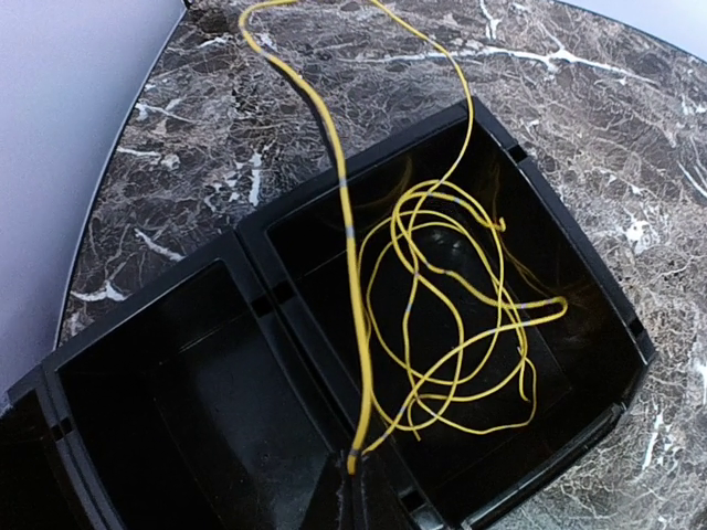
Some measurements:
**Which one is deeper in the image, the spot at <482, 198> or the spot at <387, 284>? Use a full sentence.**
When the spot at <387, 284> and the spot at <482, 198> are compared by camera distance, the farther is the spot at <387, 284>.

**Would you say the spot at <93, 138> sits under 100mm away from the camera? (Y/N)**
N

**What's the difference between how far the spot at <370, 318> is and how far the spot at <96, 463> is from the camera? No need to be exact. Use a full sentence.**
From the viewpoint, the spot at <370, 318> is farther than the spot at <96, 463> by approximately 79mm.

**what's the real distance the spot at <387, 284> to the spot at <298, 54>
No need to be exact. Tell me briefly.**
Straight-line distance, the spot at <387, 284> to the spot at <298, 54>: 194mm.

**i need the depth for the spot at <298, 54>
No need to be exact. Use a full sentence.**
The estimated depth of the spot at <298, 54> from the camera is 265mm.

**Compute the depth of the spot at <409, 431> in camera coordinates. No need to be exact. Use a full sentence.**
The spot at <409, 431> is at a depth of 191mm.

